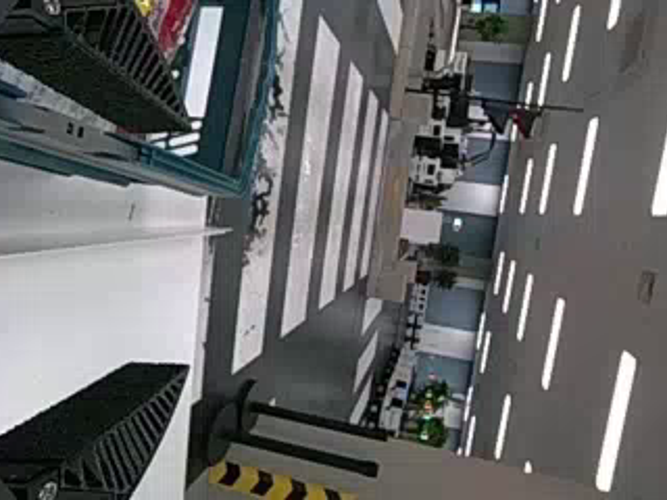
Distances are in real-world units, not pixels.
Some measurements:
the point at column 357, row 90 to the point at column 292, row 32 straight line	1.78 m
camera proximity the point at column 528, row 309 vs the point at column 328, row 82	the point at column 328, row 82
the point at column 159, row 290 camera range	0.52 m
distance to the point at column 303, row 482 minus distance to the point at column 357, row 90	-1.84 m
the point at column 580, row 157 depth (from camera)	6.15 m
